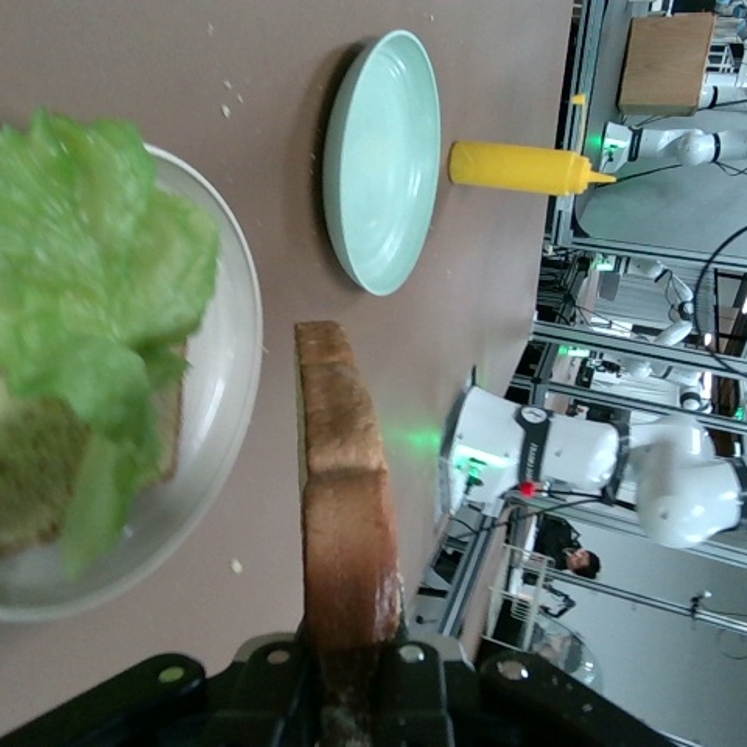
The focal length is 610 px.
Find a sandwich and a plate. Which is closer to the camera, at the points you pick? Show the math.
Sandwich: pixel (50, 310), depth: about 20.2 cm
Plate: pixel (382, 139), depth: about 51.1 cm
Depths: 20.2 < 51.1
Closer: sandwich
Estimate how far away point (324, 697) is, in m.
0.116
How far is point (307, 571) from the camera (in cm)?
12.0
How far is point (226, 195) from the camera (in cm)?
34.5
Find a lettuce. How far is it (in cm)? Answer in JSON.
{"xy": [73, 271], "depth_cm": 20.8}
